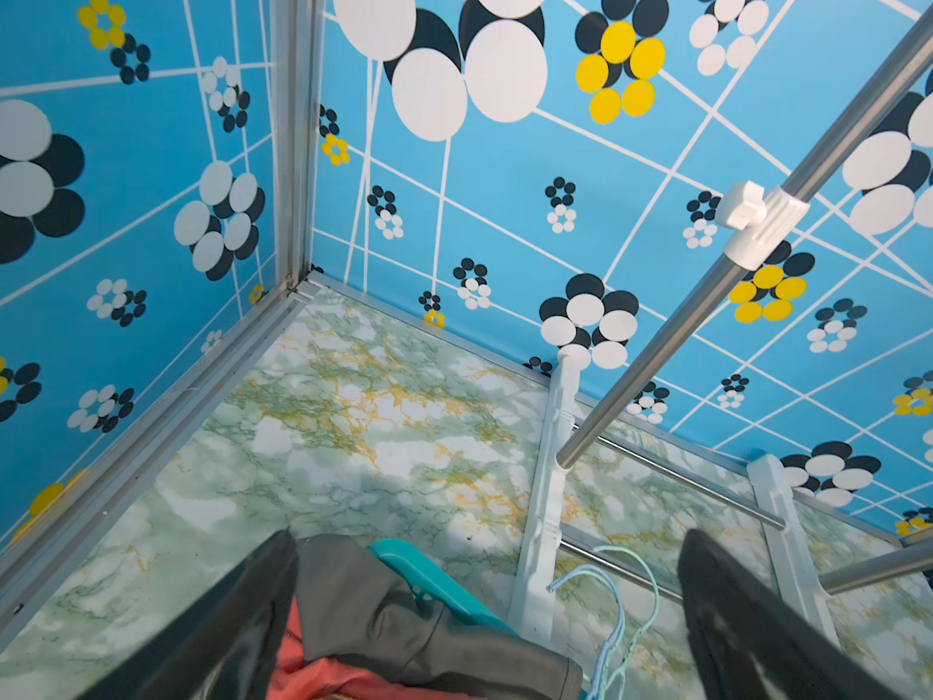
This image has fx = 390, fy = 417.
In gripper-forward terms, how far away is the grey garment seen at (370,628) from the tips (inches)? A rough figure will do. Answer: 4
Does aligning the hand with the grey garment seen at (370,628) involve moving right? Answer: No
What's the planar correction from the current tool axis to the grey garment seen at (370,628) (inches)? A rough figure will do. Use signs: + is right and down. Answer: (-3, 9)
